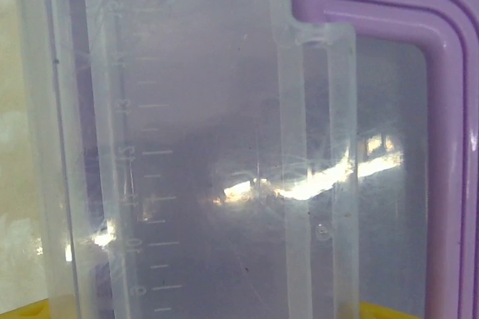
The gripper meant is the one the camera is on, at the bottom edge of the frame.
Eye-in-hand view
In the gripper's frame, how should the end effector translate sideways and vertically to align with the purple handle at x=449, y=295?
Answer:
0.162 meters to the right, 0.084 meters down
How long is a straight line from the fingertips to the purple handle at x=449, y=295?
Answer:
About 0.209 meters
